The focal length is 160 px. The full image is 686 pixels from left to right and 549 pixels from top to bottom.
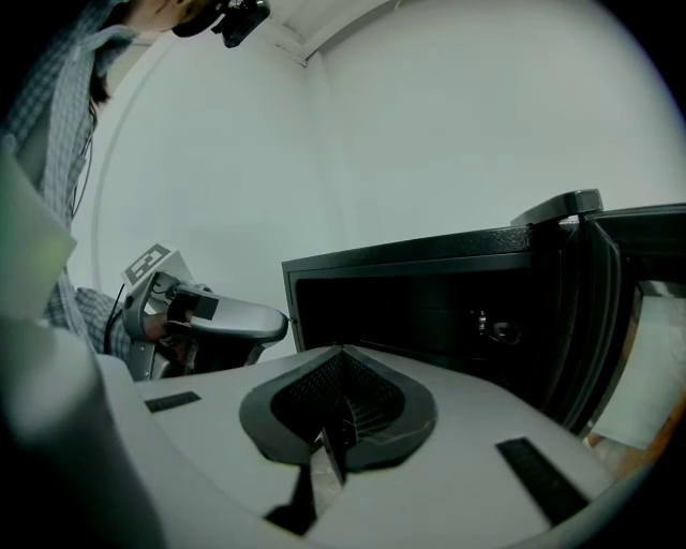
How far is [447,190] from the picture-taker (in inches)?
18.89

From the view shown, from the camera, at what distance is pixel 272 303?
63.2 centimetres

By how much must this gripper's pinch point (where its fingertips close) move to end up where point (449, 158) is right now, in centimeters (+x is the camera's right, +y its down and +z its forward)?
(39.1, -46.3, 34.9)

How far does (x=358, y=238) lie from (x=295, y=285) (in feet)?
1.73

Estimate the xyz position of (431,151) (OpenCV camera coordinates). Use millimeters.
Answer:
(335, -458, 494)

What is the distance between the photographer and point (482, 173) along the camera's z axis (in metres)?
0.39

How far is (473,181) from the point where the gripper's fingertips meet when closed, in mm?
645

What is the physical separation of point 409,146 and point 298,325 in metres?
0.76

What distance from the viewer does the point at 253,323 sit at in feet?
0.39

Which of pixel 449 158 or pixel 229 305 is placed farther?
pixel 449 158

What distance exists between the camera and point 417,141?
0.52m

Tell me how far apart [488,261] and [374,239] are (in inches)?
23.14

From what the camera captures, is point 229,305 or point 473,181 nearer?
point 229,305

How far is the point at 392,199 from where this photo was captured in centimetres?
61.9

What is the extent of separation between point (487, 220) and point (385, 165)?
1.515ft

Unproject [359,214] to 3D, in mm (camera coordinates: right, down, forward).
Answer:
(74, -264, 735)

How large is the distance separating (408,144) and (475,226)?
42.8 cm

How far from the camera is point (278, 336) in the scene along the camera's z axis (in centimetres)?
12.6

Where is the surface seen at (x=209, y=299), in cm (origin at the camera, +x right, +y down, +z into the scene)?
(-11.7, 2.5, 11.6)

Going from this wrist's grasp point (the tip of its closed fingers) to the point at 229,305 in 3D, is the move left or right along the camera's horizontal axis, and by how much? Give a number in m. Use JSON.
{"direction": "left", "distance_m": 0.091}

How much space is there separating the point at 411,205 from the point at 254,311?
62.8 cm

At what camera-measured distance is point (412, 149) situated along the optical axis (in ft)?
1.77

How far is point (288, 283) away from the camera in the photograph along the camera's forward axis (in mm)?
279
